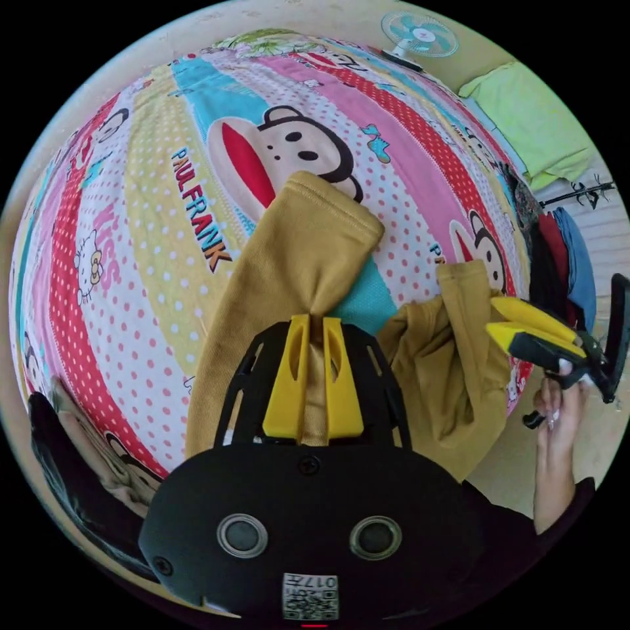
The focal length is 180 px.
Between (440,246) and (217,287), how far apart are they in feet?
0.838

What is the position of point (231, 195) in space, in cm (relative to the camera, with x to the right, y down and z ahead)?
(-7.9, -11.7, 13.7)

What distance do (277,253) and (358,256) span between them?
72mm

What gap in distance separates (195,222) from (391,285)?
198 mm

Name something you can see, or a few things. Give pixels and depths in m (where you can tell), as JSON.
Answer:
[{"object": "yellow long sleeve", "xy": [295, 262], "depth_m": 0.154}, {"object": "bed", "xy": [164, 216]}]

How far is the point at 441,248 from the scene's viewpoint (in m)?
0.196

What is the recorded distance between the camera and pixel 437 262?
19.4 centimetres

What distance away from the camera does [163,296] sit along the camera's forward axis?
0.124m

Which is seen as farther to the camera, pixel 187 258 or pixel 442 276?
pixel 442 276

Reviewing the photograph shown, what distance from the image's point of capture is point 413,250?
18.6 centimetres

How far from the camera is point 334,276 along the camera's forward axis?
15.8cm

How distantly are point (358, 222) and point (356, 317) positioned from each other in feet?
0.290

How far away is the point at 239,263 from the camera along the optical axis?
0.140 m

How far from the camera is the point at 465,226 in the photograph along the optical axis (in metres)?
0.206

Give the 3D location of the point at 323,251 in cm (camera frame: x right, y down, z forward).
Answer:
(0.6, -6.3, 15.8)

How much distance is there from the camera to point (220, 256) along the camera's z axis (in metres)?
0.137

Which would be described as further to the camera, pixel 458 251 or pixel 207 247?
pixel 458 251
